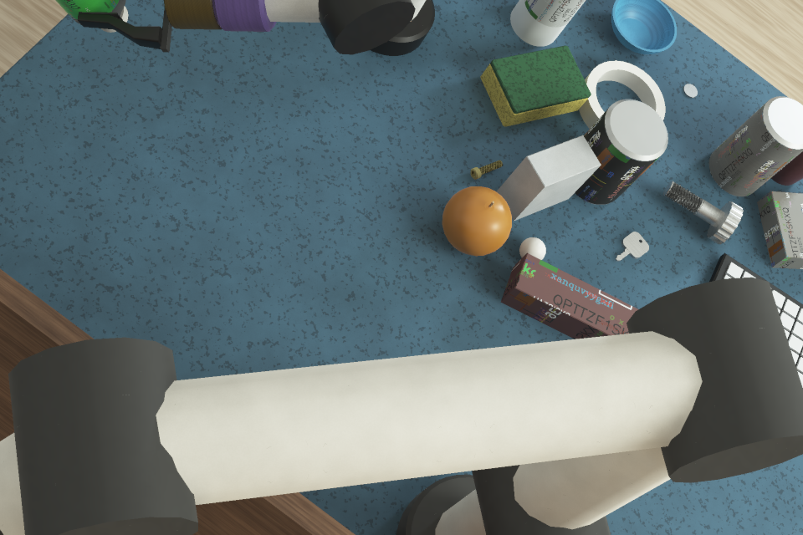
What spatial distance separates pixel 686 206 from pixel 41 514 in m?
0.953

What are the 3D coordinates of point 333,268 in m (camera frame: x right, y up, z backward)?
(-0.068, -0.001, -1.408)

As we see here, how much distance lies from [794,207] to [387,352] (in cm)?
53.1

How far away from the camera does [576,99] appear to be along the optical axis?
5.125 feet

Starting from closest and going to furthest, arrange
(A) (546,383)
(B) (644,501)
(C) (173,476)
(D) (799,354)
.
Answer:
(C) (173,476)
(A) (546,383)
(B) (644,501)
(D) (799,354)

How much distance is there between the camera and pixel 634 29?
65.89 inches

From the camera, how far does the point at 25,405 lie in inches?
31.98

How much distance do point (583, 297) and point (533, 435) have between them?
0.597m

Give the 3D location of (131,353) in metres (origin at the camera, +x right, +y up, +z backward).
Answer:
(-0.157, -0.050, -0.820)

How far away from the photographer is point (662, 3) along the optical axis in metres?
1.670

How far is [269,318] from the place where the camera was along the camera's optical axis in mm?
1362

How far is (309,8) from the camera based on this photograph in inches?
45.98

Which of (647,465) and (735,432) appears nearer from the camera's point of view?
(735,432)

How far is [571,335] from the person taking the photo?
1464 mm

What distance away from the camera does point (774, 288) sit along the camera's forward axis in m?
1.569

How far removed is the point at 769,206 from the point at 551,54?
0.998 feet

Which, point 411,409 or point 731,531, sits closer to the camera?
point 411,409

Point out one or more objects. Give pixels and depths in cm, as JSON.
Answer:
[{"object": "ball", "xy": [533, 247], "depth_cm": 146.7}, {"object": "key", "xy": [633, 247], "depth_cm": 154.0}]
